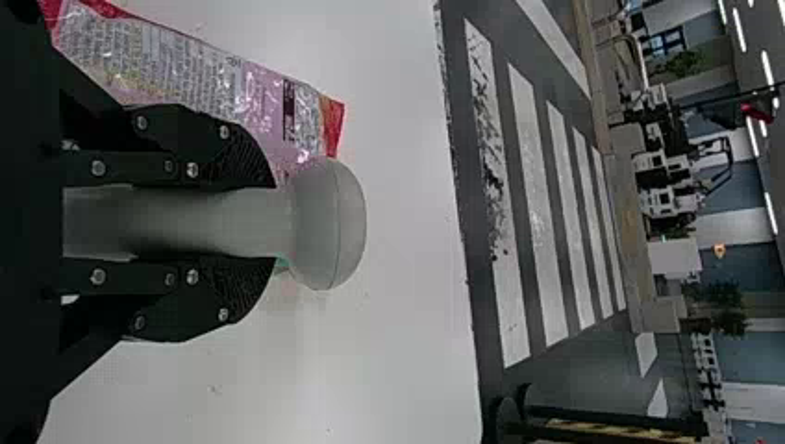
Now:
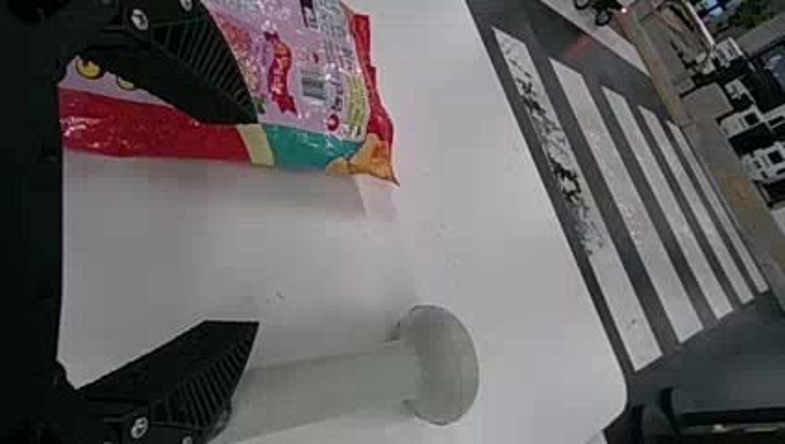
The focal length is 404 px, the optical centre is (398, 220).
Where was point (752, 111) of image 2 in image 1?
[659, 154]
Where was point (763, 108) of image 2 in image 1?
[668, 153]
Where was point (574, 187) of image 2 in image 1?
[498, 195]
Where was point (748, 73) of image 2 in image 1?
[666, 120]
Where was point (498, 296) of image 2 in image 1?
[399, 366]
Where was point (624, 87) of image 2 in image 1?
[565, 107]
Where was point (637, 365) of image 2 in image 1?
[508, 363]
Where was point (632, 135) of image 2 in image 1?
[559, 154]
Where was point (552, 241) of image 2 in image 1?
[456, 309]
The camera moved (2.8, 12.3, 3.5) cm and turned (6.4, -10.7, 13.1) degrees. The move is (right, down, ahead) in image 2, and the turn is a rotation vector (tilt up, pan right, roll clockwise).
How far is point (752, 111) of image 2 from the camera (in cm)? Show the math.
Same point in image 1: (659, 154)
Lens distortion: small
Without the rotation = (659, 154) rotated by (-6.4, 10.7, -13.1) degrees = (753, 119)
Shift in y = 119 - 111 = 8 px, too small to triangulate
Depth ≈ 684.9 cm
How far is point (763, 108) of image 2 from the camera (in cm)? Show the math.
Same point in image 1: (668, 153)
Lens distortion: small
Without the rotation = (668, 153) rotated by (-6.4, 10.7, -13.1) degrees = (764, 115)
Shift in y = 115 - 108 = 7 px, too small to triangulate
Depth ≈ 737.2 cm
